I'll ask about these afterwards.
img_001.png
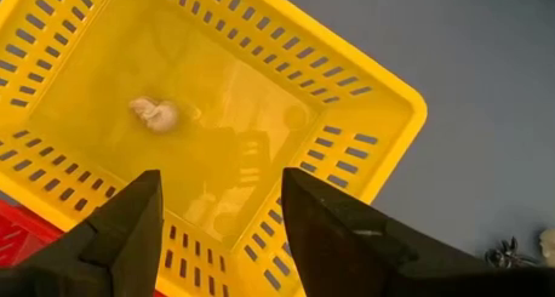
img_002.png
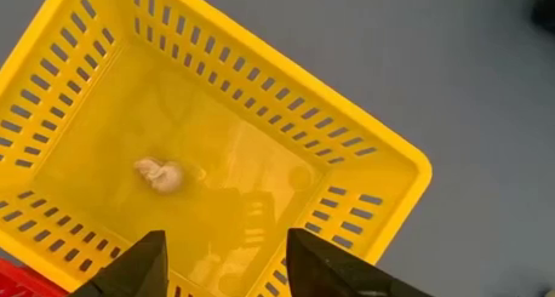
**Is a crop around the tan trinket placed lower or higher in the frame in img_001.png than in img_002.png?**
higher

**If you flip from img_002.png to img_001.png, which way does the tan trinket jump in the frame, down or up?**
up

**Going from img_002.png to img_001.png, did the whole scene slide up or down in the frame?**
up

